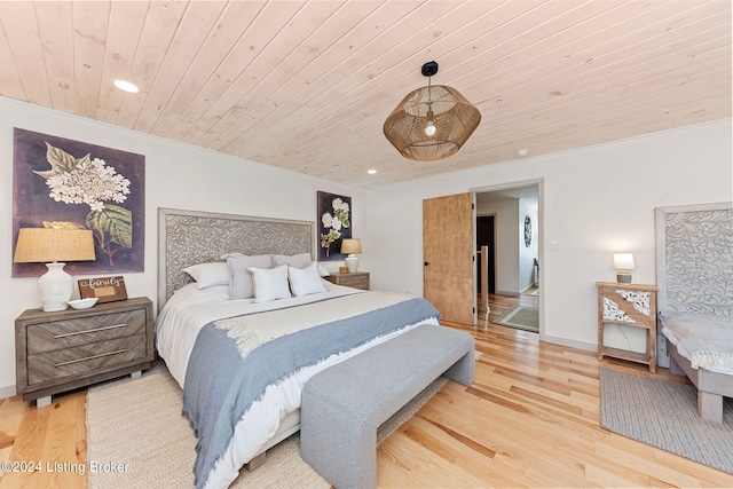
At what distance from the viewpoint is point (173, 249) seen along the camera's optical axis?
113 inches

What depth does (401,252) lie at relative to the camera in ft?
15.8

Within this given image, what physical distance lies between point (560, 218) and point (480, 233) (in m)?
3.94

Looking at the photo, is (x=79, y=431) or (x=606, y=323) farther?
(x=606, y=323)

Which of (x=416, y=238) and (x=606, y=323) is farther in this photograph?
(x=416, y=238)

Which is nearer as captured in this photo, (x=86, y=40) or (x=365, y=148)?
(x=86, y=40)

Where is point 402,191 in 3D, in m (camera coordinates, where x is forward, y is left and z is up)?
(4.75, -0.64, 0.93)

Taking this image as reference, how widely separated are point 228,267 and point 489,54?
285 cm

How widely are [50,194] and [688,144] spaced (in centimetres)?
573

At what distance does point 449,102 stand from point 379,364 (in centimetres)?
157

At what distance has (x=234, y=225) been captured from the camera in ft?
11.0

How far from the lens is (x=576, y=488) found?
1.32 metres

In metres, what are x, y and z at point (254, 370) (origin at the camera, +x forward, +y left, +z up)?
(1.38, 0.57, -0.65)

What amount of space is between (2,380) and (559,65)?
4592 mm

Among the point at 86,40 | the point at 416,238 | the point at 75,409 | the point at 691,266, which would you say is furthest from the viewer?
the point at 416,238

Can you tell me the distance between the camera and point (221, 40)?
4.84 feet

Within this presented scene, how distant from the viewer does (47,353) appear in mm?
1944

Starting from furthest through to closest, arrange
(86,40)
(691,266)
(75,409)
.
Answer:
(691,266), (75,409), (86,40)

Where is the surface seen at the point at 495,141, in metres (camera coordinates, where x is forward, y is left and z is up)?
(2.88, -1.38, 1.11)

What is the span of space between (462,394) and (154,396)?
243 cm

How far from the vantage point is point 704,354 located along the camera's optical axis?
5.81 ft

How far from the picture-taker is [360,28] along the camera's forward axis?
1.39 meters

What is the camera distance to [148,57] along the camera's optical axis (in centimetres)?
161
